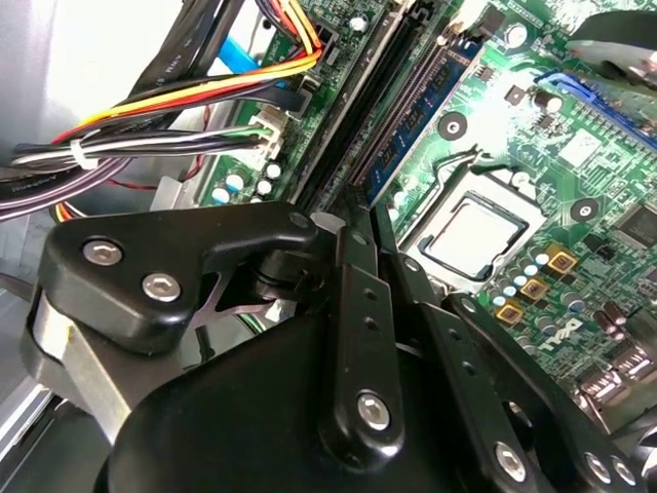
1. I wonder if point (538, 147) is further away from the camera than point (146, 88).
yes
2. Estimate the extra distance from the camera to point (92, 63) compared with point (141, 215). Use a full sentence.
The camera's distance to point (92, 63) is greater than its distance to point (141, 215) by 92 mm.
3. Measured from the camera, is point (425, 471) farther than point (249, 23)?
no
4. Along the viewing direction, how far away is point (180, 305)? Use a full sentence.
From the lens, point (180, 305) is about 72 mm away.
